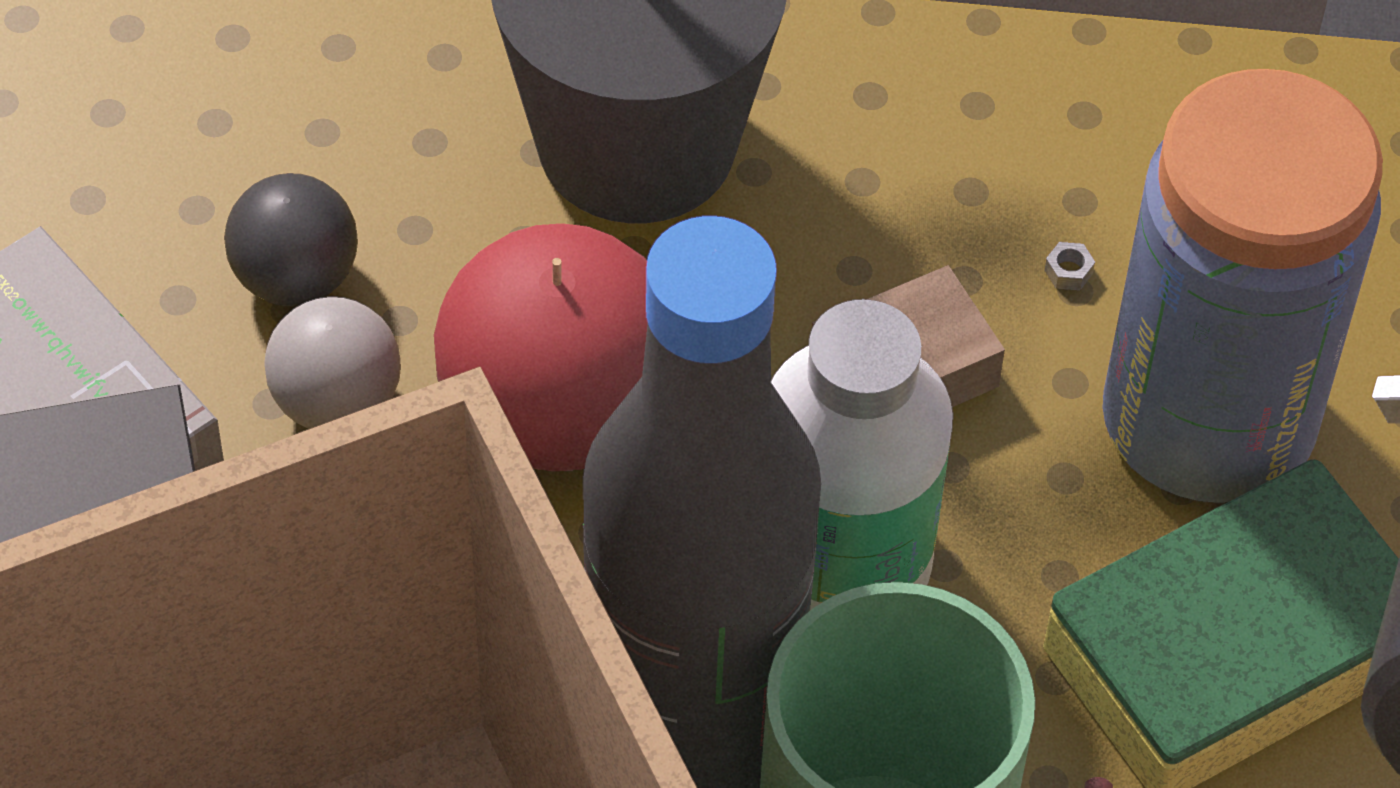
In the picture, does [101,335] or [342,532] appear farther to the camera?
[101,335]

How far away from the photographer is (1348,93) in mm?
1216

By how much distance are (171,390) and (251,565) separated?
8.5cm

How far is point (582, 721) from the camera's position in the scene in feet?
3.10

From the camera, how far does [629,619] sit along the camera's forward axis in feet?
3.22

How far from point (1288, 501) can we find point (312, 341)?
28.4cm

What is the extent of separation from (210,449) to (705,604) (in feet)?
0.71

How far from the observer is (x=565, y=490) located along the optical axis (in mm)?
1129

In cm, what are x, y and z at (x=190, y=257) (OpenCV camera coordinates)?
(-15.5, -4.2, 117.2)

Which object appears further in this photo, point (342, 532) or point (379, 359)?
point (379, 359)

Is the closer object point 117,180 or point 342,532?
point 342,532

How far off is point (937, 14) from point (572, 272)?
0.20m

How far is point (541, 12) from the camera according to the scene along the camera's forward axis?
112.6 cm

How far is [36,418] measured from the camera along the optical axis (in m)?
1.02

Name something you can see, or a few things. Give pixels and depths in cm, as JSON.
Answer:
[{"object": "bottle", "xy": [705, 501], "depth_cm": 93.8}, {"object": "jar", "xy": [1242, 282], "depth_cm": 103.5}]

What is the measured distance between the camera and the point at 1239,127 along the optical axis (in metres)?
1.04

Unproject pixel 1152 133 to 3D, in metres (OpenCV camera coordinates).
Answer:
(0.142, -0.082, 1.206)

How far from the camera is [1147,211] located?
1.05 meters
